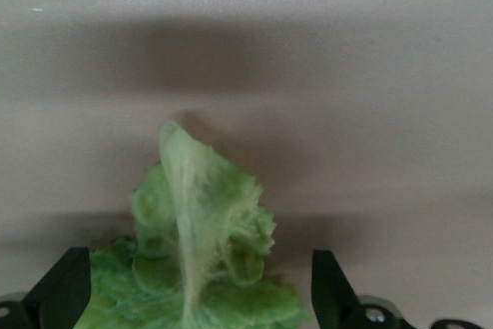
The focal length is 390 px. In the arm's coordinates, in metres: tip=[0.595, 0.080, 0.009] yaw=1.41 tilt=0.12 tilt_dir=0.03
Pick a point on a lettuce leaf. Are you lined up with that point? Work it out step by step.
Lettuce leaf: at (180, 292)
Going straight down, the gripper lands at: (204, 260)
Gap right in the picture ≈ -0.010 m
Gap up in the picture ≈ -0.013 m
Picture right, in the arm's axes = (cos(yaw), sin(yaw)) = (cos(1.41), sin(1.41)) = (0.160, 0.987)
Picture up, in the arm's axes = (-sin(yaw), cos(yaw)) = (-0.987, 0.160)
Move = gap right × picture right + gap up × picture up = -0.010 × (0.160, 0.987) + (-0.013) × (-0.987, 0.160) = (0.011, -0.012) m
Target = tip + move = (0.595, 0.080) + (0.011, -0.012) = (0.606, 0.068) m
Distance to move = √(0.011² + (-0.012)²) = 0.016 m
Lined up (within 0.02 m)? 0.016 < 0.02, so yes
